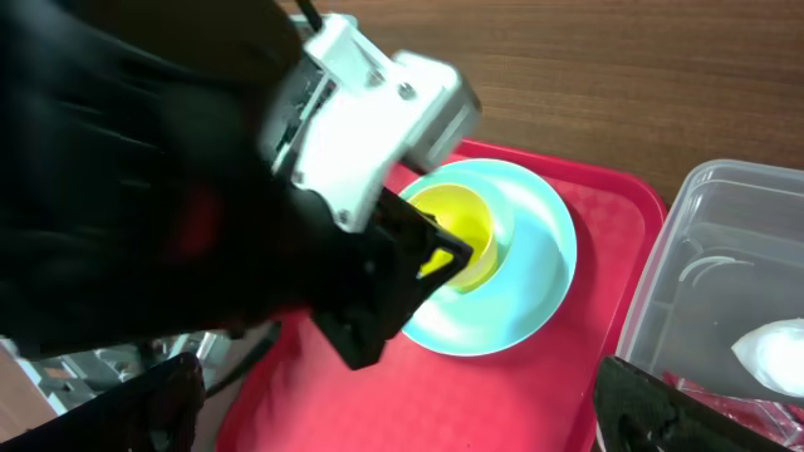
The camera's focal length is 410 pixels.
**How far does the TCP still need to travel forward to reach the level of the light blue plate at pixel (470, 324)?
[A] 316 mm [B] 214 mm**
[B]

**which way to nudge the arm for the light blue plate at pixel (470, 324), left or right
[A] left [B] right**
[B]

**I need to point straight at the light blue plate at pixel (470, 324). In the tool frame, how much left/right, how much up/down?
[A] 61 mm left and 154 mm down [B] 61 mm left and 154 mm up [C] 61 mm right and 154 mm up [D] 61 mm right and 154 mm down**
[D]

